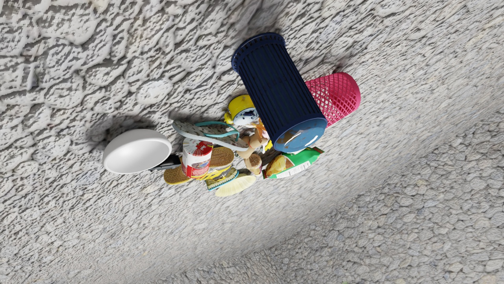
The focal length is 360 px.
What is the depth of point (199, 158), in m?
1.052
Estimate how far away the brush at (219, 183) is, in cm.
141.5
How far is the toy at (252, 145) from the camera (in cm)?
120.0
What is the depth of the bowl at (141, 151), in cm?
95.2
